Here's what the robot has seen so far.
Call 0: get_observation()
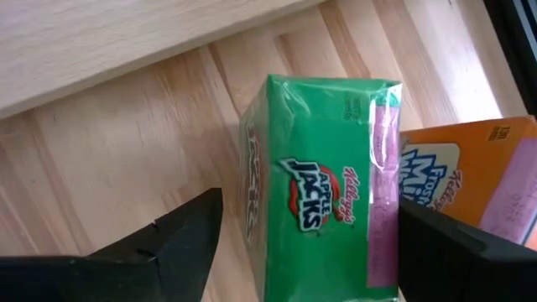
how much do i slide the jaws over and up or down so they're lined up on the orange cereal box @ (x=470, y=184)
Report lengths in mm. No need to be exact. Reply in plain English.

The move is 61 mm to the right and 10 mm up.

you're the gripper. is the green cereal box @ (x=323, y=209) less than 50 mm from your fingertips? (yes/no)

yes

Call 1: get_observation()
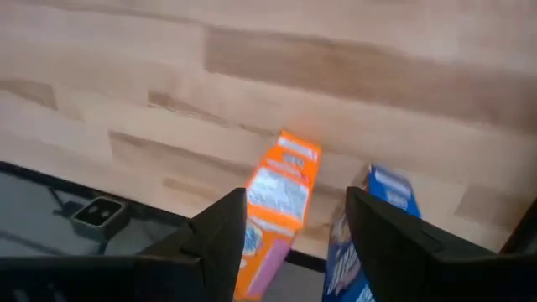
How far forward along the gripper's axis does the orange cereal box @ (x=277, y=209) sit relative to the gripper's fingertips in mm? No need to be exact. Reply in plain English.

About 43 mm along the axis.

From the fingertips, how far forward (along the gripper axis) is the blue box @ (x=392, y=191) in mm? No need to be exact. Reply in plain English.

Close to 102 mm.

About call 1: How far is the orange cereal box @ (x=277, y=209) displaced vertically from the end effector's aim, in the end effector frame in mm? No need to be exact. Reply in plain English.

Shift 33 mm down to line up.

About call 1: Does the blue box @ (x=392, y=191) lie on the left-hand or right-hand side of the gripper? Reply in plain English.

It's right for the blue box @ (x=392, y=191).

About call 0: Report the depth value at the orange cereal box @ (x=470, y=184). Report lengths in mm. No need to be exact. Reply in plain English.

About 98 mm.

